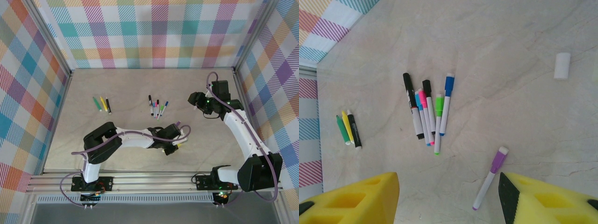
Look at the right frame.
### Is the short white stub at column 563, row 65 left or right of the gripper, and by how much?
A: left by 14 cm B: right by 14 cm
B

### Tell me how far into the scene the short white stub at column 563, row 65 sits, measured from the camera.
A: 23 cm B: 13 cm C: 40 cm D: 70 cm
A

